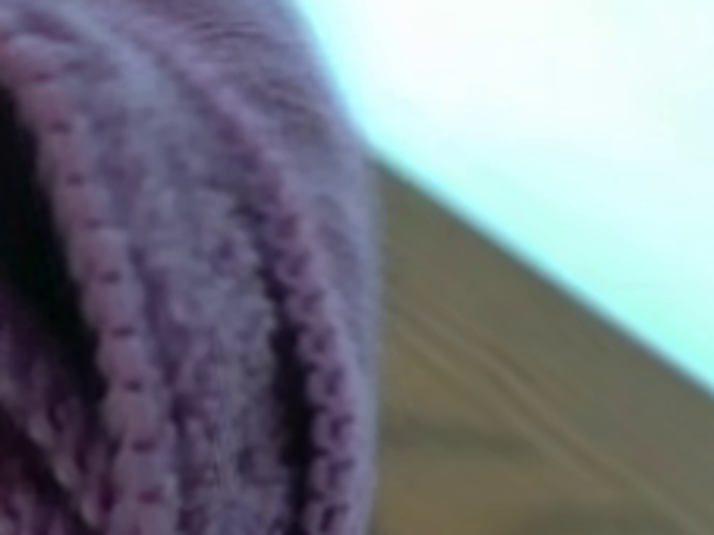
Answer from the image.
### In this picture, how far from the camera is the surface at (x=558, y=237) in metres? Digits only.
0.401

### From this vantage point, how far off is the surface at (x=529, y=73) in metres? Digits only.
0.338

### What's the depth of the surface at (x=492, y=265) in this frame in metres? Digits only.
0.393

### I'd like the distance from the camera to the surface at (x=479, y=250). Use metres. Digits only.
0.390

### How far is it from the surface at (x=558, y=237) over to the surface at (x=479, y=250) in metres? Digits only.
0.033

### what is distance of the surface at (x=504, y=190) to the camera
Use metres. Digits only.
0.384

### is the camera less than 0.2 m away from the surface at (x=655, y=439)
no

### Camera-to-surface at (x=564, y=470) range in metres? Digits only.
0.394

